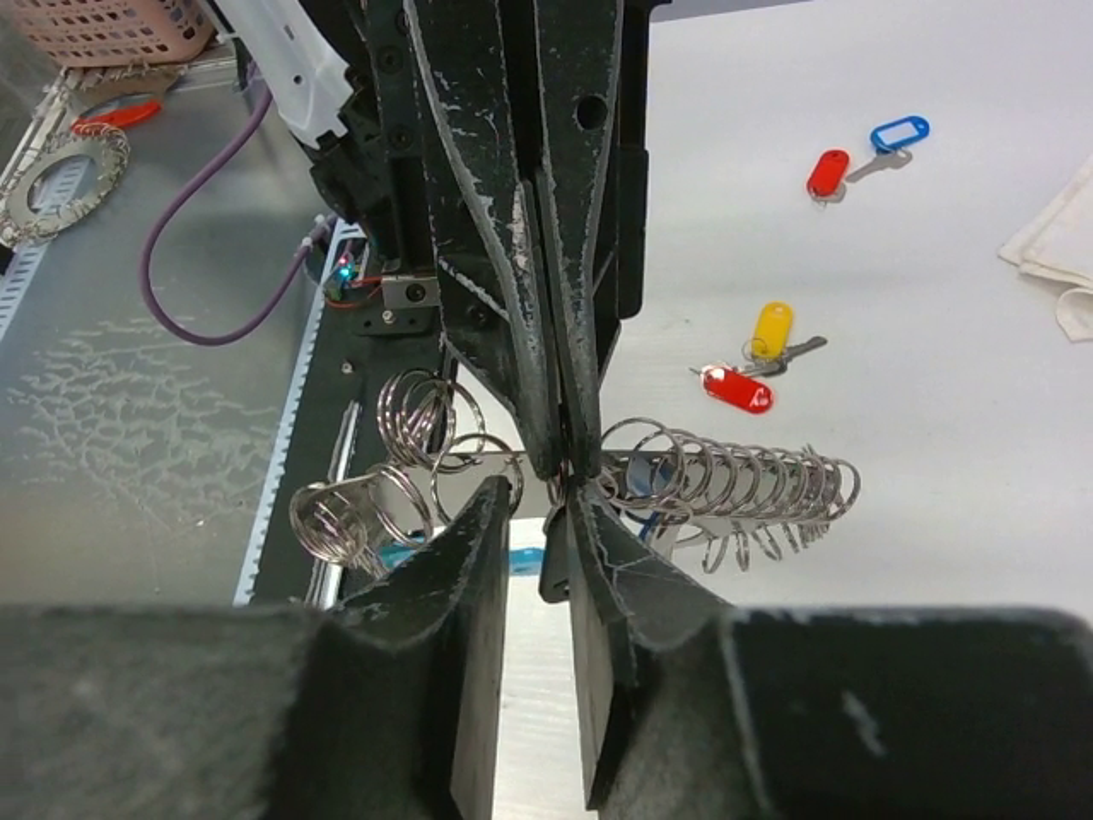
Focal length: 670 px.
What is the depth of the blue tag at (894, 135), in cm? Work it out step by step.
Actual size ≈ 4.8 cm
Endpoints: (872, 143), (928, 124)
Size in the image = √((928 − 872)² + (143 − 124)²) = 59 px
Distance from the camera = focal length × actual size ÷ size in the image = 670 × 4.8 ÷ 59 = 54.5 cm
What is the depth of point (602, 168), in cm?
14.6
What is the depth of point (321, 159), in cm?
44.7
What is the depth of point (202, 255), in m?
0.634
